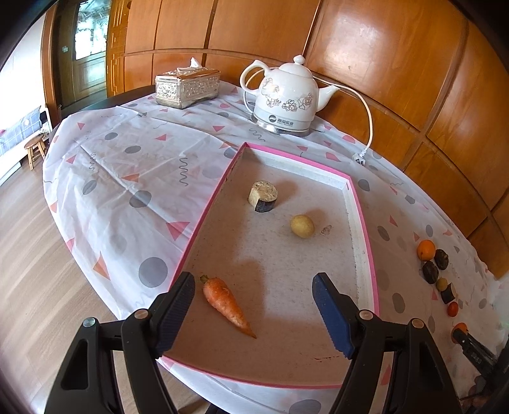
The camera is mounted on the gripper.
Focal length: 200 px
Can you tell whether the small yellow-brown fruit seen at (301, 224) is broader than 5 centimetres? no
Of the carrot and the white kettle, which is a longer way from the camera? the white kettle
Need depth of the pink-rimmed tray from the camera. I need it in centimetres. 18.9 centimetres
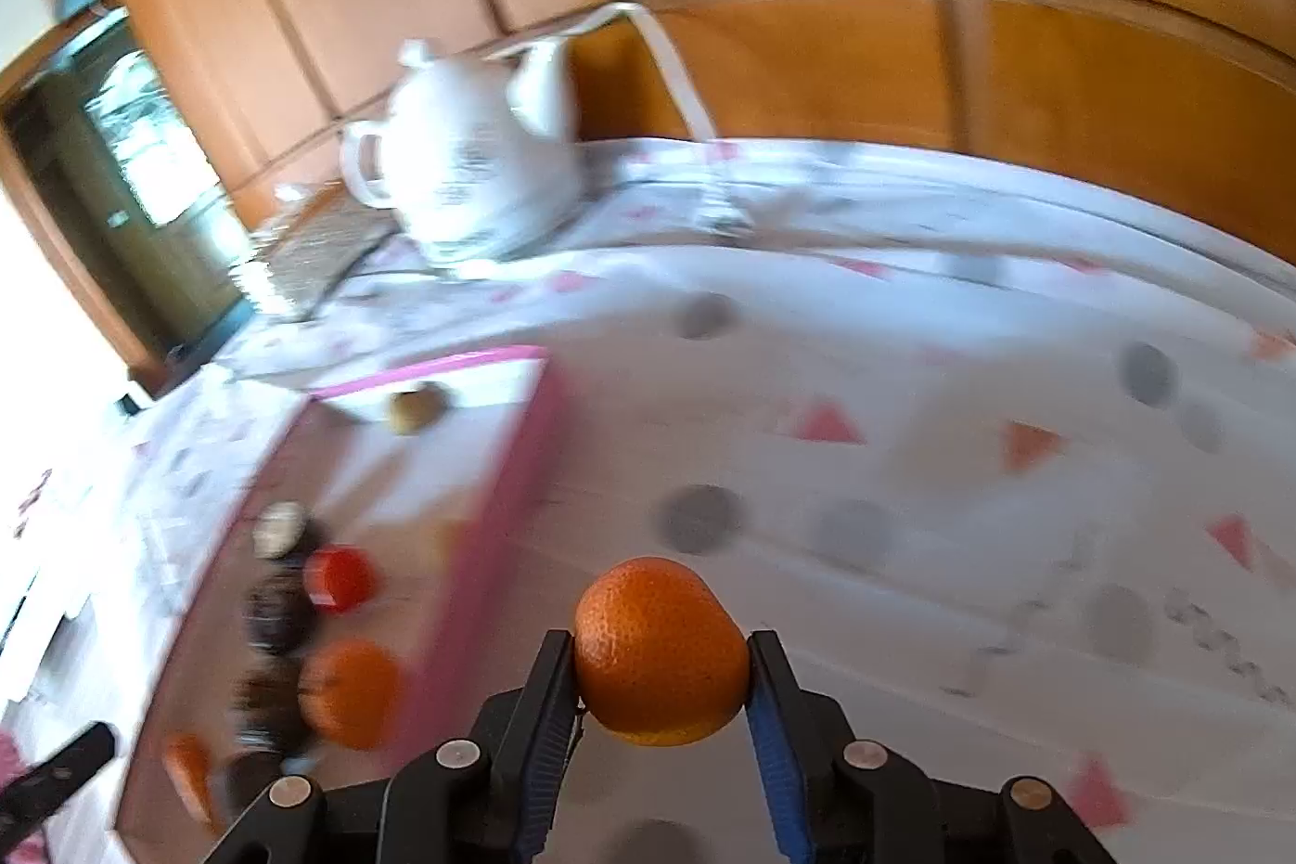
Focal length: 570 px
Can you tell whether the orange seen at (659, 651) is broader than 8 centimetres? no
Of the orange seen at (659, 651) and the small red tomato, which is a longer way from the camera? the small red tomato
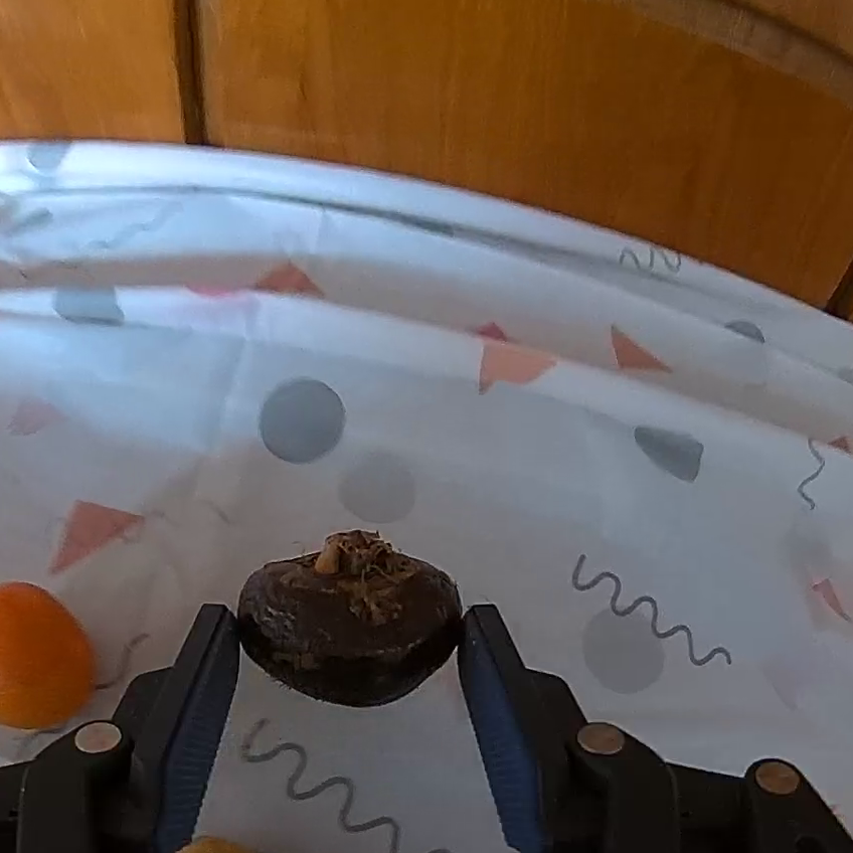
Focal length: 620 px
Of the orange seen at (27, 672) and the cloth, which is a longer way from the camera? the cloth
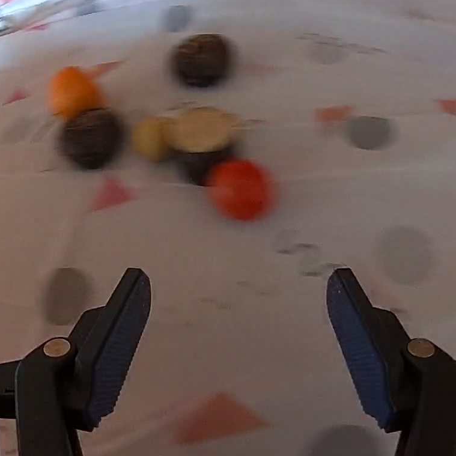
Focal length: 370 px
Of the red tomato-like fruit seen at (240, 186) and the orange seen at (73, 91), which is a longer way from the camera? the orange
